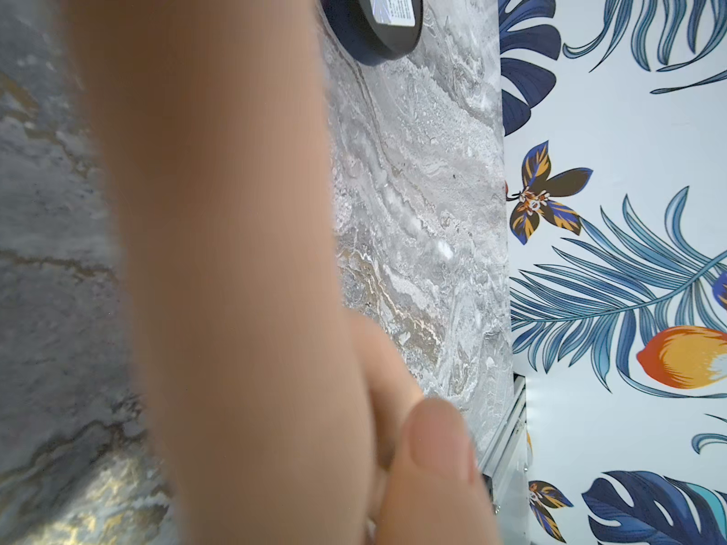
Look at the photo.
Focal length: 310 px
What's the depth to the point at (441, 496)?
6.2 centimetres
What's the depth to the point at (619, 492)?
50.0 centimetres
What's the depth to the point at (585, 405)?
49.8 centimetres
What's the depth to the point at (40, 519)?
8.2 centimetres
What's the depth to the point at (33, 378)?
8.0 centimetres
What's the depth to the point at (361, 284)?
20.1 centimetres
